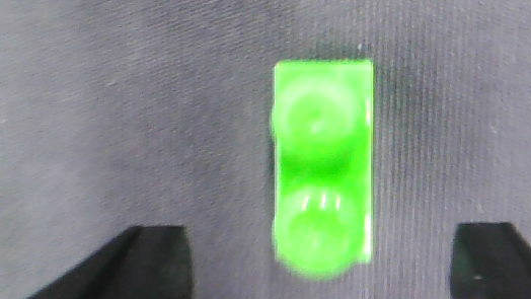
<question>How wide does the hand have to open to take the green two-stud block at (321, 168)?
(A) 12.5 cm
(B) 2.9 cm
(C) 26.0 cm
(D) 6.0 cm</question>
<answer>(B)</answer>
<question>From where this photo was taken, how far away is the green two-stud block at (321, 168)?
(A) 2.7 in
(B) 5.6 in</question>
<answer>(B)</answer>
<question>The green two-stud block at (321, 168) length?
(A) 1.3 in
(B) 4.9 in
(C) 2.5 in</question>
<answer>(C)</answer>
